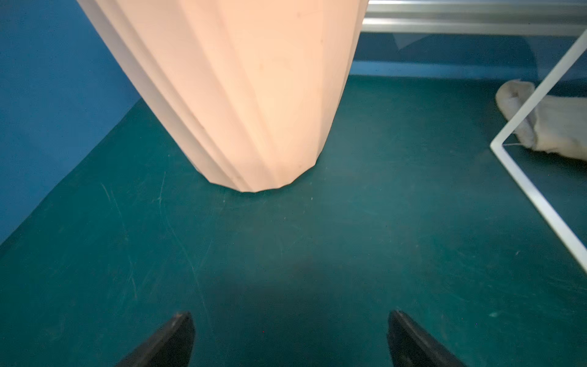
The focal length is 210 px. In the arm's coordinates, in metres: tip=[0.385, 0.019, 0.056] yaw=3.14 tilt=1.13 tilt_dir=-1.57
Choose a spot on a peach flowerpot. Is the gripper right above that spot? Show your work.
Peach flowerpot: pixel (248, 95)
Where the gripper would land: (292, 324)
Gap right in the image ≈ -0.020 m
Gap up in the image ≈ 0.078 m
Image right, in the arm's axes = (cos(yaw), sin(yaw)) = (cos(3.14), sin(3.14)) = (-1.000, 0.002)
Image up, in the arm's axes = (-sin(yaw), cos(yaw)) = (-0.002, -1.000)
Move = gap right × image right + gap up × image up = -0.020 × (-1.000, 0.002) + 0.078 × (-0.002, -1.000) = (0.020, -0.078) m
New position = tip + move = (0.385, 0.019) + (0.020, -0.078) = (0.405, -0.059) m
Length of the move = √(0.020² + (-0.078)²) = 0.081 m
Lined up (within 0.02 m)? 0.081 ≥ 0.02, so no
